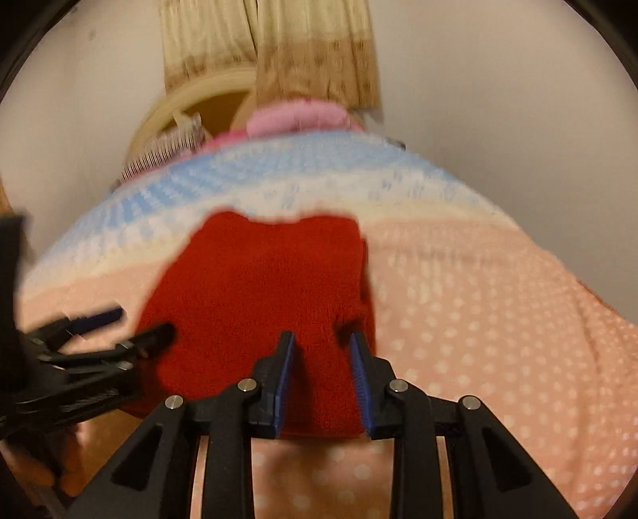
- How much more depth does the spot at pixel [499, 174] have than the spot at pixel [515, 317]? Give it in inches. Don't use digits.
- Thirty-four inches.
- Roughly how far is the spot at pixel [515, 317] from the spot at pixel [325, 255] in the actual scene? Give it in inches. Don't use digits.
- Seven inches.
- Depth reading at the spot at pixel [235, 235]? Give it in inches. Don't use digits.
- Ten inches.
